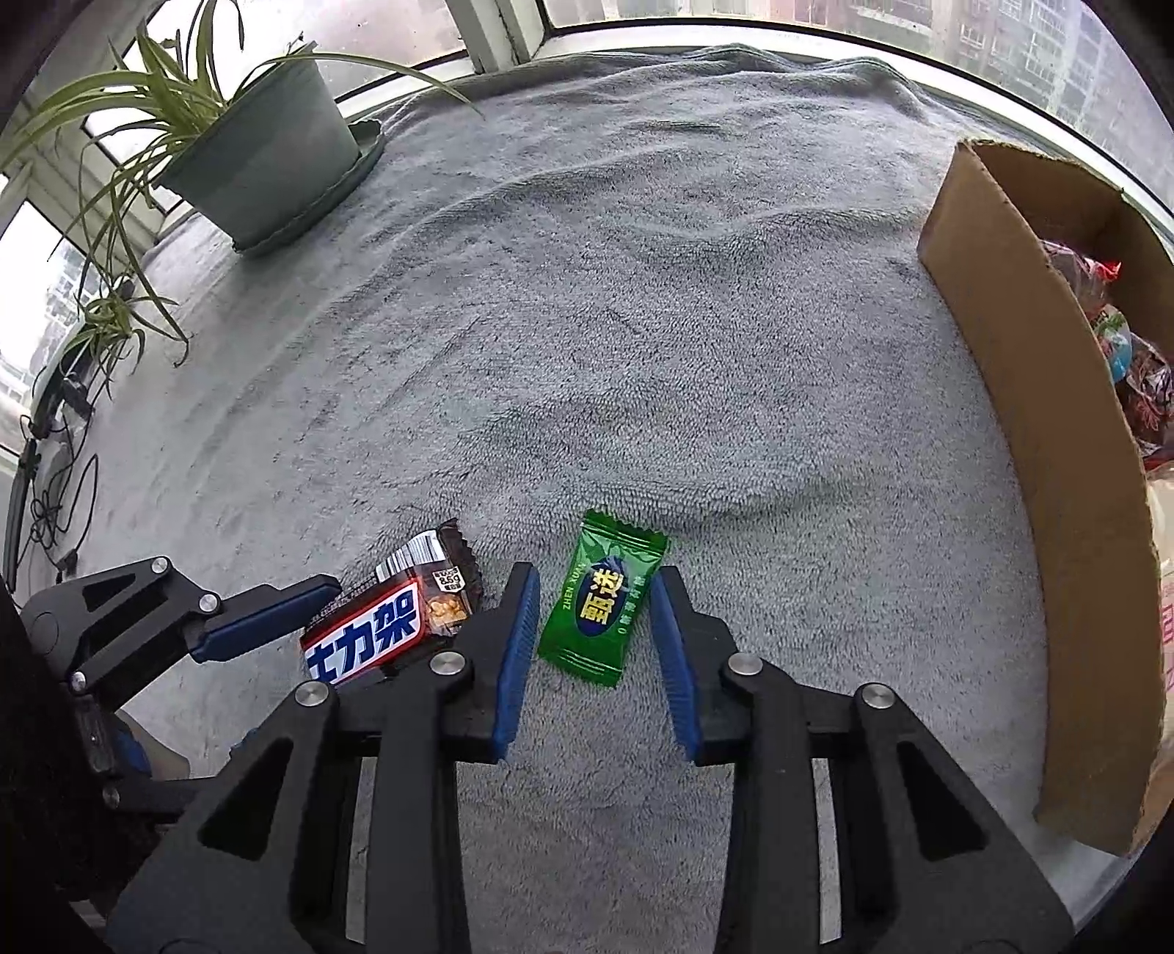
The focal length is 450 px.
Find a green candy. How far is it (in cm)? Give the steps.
Pixel: (585, 634)
Edges: (563, 585), (636, 611)
Apparent size = √((636 − 563)² + (611 − 585)²) = 77 px
True size ≈ 2.1 cm
Depth = focal length × true size / apparent size = 450 × 2.1 / 77 = 12.3 cm
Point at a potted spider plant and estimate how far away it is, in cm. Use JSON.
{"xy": [263, 157], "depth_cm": 17.7}
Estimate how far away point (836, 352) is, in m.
0.136
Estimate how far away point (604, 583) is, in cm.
12.0
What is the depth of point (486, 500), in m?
0.144
